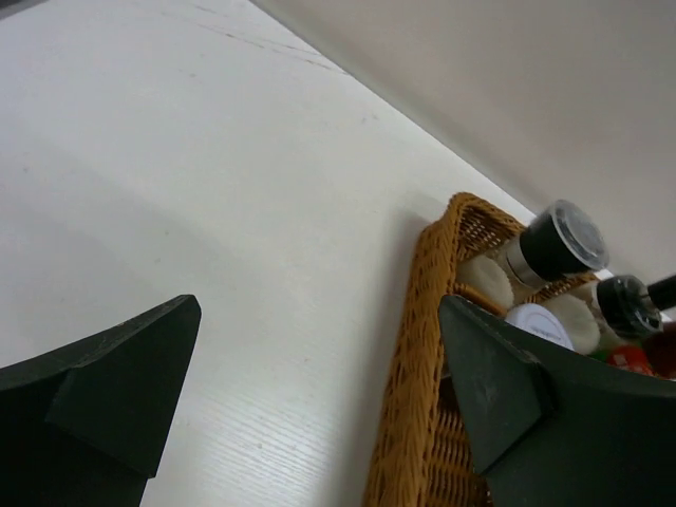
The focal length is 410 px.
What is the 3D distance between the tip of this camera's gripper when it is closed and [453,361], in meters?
0.050

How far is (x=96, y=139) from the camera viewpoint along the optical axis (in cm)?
31.1

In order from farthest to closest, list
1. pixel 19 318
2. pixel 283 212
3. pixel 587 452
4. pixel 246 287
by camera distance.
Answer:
pixel 283 212, pixel 246 287, pixel 19 318, pixel 587 452

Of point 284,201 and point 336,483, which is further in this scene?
point 284,201

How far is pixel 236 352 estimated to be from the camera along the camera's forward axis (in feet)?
0.943

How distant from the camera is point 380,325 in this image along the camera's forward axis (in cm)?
35.9

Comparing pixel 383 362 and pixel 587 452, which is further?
pixel 383 362

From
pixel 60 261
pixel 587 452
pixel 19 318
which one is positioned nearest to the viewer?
pixel 587 452

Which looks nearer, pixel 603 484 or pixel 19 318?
pixel 603 484

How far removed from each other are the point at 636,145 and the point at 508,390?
573 millimetres

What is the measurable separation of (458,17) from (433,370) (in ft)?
1.362

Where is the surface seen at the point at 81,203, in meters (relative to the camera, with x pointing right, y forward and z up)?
(-0.173, 0.284, 0.039)

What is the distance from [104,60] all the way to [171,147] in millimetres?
100

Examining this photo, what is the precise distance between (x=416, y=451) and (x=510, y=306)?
182mm

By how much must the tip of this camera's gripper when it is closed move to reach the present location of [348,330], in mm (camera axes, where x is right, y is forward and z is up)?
(19, 191, -42)

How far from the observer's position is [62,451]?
0.253 ft

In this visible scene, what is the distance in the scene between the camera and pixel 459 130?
0.577 metres

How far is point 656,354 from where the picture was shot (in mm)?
371

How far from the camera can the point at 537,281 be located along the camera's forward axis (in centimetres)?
33.7

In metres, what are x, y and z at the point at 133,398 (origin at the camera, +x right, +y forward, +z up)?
(-0.050, 0.103, -0.035)

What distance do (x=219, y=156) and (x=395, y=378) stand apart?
239mm

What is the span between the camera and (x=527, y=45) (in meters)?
0.474

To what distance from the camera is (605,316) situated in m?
0.358

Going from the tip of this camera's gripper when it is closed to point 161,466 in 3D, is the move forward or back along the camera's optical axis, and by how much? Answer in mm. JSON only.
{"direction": "forward", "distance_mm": 86}

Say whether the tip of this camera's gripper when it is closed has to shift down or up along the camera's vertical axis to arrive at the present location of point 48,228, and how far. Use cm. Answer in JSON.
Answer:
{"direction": "up", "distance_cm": 3.7}

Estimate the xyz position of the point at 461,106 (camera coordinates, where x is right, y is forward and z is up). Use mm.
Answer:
(176, 553, 207)

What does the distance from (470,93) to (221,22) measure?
319 mm
